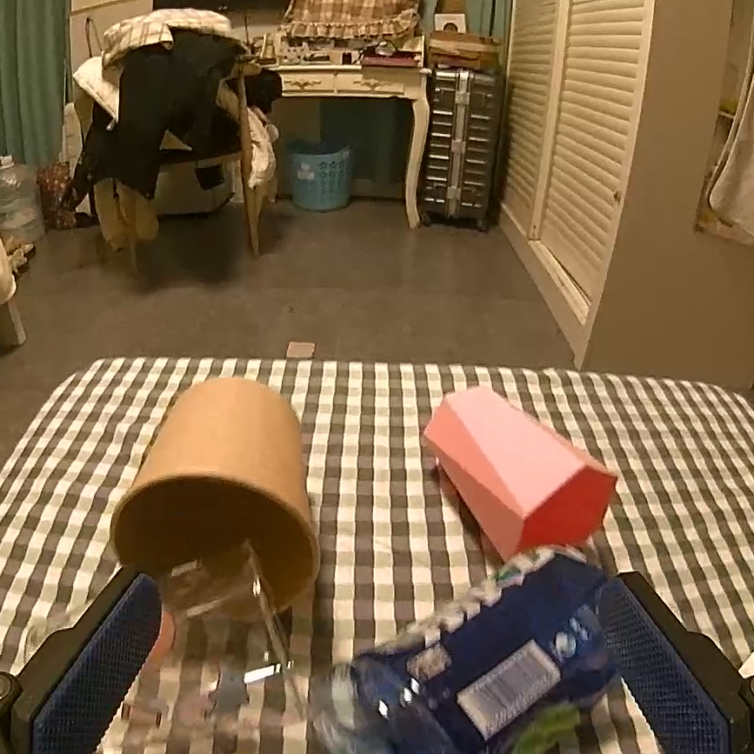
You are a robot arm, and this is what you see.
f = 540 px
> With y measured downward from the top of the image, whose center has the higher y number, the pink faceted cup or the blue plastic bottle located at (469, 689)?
the blue plastic bottle
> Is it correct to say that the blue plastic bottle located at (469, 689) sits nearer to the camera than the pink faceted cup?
yes
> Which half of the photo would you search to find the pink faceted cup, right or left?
right
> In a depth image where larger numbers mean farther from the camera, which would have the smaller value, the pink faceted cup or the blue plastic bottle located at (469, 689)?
the blue plastic bottle
